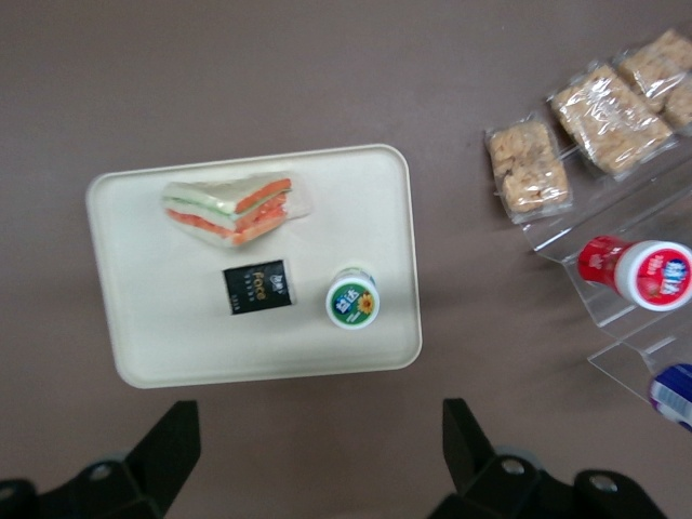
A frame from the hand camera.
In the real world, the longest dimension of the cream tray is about thirty-eight centimetres.
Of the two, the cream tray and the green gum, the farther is the cream tray.
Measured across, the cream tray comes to twenty-seven centimetres.
